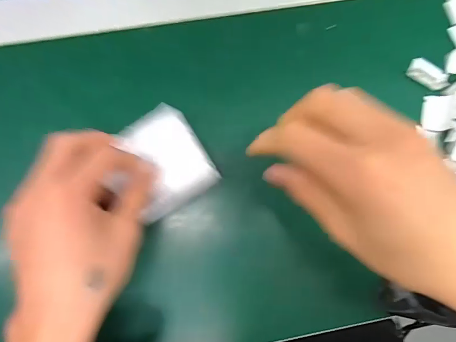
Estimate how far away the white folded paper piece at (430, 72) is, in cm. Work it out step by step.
Endpoints: (409, 63), (448, 86)
Physical size ≈ 4.2 cm
Apparent size = √((448 - 409)² + (86 - 63)²) = 45 px
Focal length ≈ 330 px
Depth = focal length · physical size / apparent size = 330 · 4.2 / 45 = 30.8 cm
